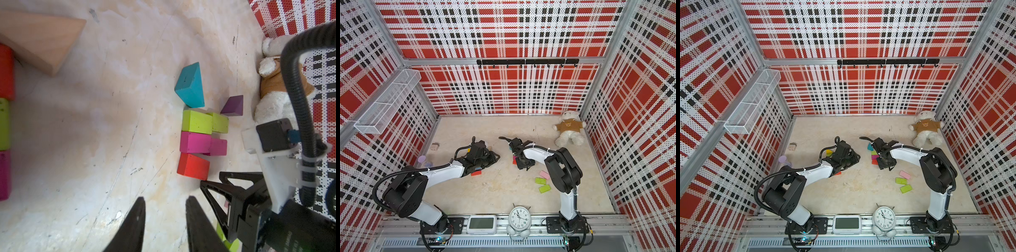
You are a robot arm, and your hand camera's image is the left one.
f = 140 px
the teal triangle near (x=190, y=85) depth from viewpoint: 18.1 cm
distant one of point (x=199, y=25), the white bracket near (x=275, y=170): point (x=199, y=25)
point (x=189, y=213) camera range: 8.5 cm
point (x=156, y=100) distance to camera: 17.9 cm
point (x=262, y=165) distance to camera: 16.5 cm
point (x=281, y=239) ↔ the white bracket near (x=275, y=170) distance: 6.5 cm
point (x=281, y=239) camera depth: 15.0 cm
